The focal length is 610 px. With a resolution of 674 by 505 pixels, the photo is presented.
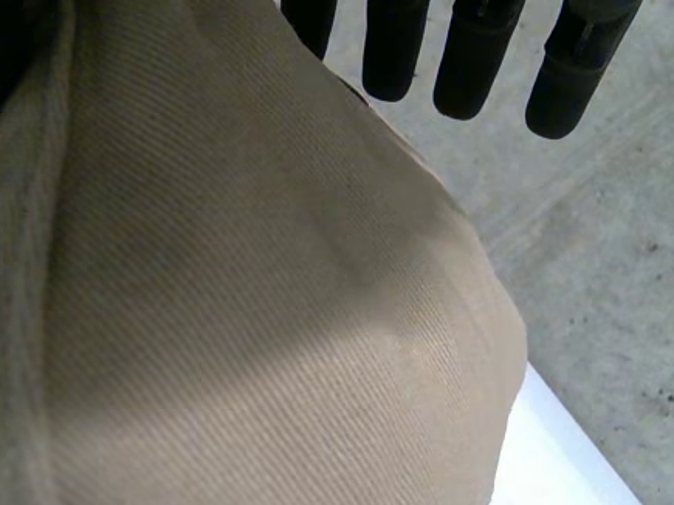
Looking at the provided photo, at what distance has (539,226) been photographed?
0.626m

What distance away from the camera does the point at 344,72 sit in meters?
0.753

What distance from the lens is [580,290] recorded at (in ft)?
1.968

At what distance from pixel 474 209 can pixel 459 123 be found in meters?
0.099

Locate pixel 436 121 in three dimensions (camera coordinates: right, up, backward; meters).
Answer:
(0.108, 0.144, -0.692)

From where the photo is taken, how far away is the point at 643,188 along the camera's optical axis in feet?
1.930

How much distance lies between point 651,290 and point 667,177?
0.343 ft

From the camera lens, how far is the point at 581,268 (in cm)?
60.3

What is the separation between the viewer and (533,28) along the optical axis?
65.7cm

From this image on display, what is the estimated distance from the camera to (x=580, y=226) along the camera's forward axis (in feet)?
1.996

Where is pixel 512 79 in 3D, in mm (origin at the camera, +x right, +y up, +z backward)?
(181, 180, -659)

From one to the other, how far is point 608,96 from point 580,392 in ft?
0.936

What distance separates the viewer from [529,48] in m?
0.656

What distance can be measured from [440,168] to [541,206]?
0.378 ft

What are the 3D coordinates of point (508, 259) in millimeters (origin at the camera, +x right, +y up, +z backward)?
(173, -8, -634)

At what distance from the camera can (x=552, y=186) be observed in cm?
62.6
